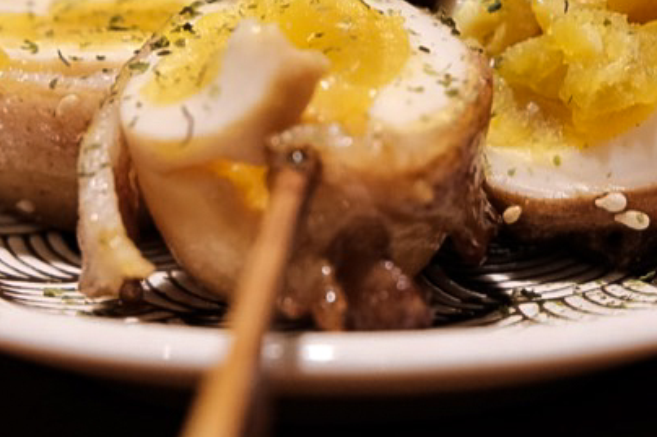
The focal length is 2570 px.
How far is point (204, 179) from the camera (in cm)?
32.2
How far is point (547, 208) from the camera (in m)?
0.347
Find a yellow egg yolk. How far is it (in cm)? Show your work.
Pixel: (306, 28)
Edge pixels: (156, 54), (407, 47)
Apparent size = √((407 - 156)² + (54 - 47)²) = 251 px
True size ≈ 3.3 cm
Depth = focal length × true size / apparent size = 2570 × 3.3 / 251 = 33.8 cm
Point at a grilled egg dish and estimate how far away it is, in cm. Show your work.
Pixel: (285, 112)
Edge pixels: (83, 148), (477, 148)
Apparent size = 477 - 83 = 394 px
True size ≈ 4.9 cm
Depth = focal length × true size / apparent size = 2570 × 4.9 / 394 = 32.0 cm
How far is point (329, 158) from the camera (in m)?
0.314
